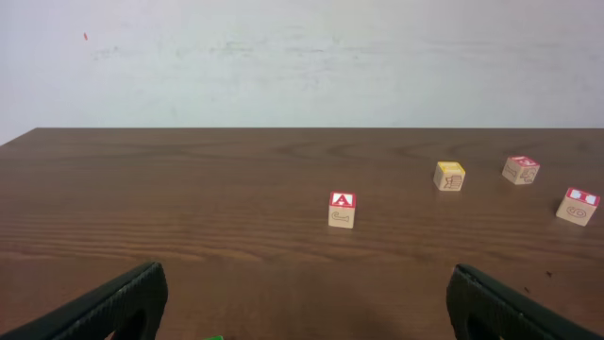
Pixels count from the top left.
### Sideways distance, fingertips to the pale block at (x=579, y=202) (mm)? A rough figure will do. Format: JSON Positive means left.
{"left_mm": -322}

### How far ahead of your fingertips is the pale block at (x=579, y=202), counting only the way the gripper faces (mm)? A rough figure will do. Format: JSON
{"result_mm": 231}

